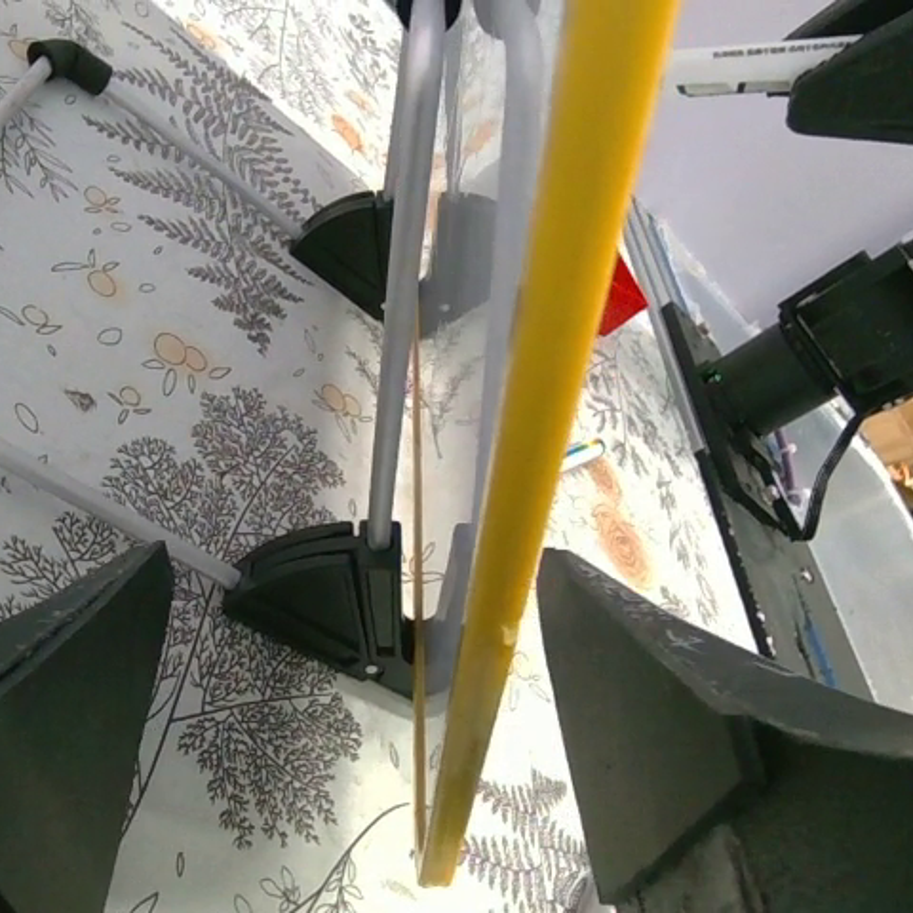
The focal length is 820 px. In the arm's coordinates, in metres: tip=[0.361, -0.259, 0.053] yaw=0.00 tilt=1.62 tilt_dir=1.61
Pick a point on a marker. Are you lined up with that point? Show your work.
Marker: pixel (592, 451)
Going straight down, the gripper lands at: (210, 666)
Gap right in the image ~ 0.176 m
Gap up in the image ~ 0.171 m
Image right, in the arm's axes = (cos(yaw), sin(yaw)) = (cos(0.00), sin(0.00)) = (1.000, 0.000)
Image up, in the arm's axes = (-sin(yaw), cos(yaw)) = (0.000, 1.000)
Move = gap right * image right + gap up * image up = 0.176 * (1.000, 0.000) + 0.171 * (0.000, 1.000) = (0.176, 0.171) m
Target = tip + move = (0.361, -0.259) + (0.176, 0.171) = (0.537, -0.088) m
Distance to move = sqrt(0.176**2 + 0.171**2) = 0.245 m
Lined up (within 0.02 m)? 0.245 >= 0.02, so no
